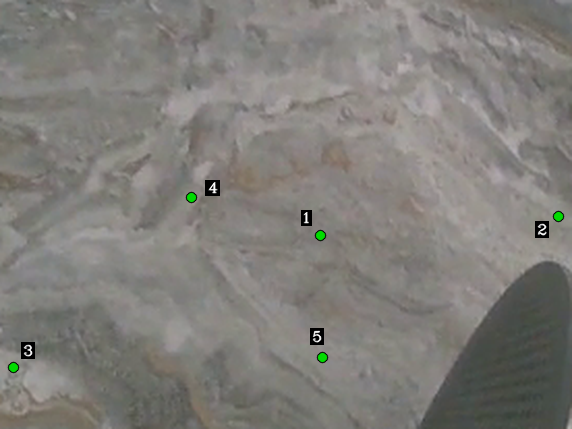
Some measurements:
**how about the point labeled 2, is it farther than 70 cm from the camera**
No

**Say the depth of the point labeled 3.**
35.2 cm

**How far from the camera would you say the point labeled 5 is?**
35.6 cm

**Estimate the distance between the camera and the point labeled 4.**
37.9 cm

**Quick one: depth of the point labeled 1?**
37.5 cm

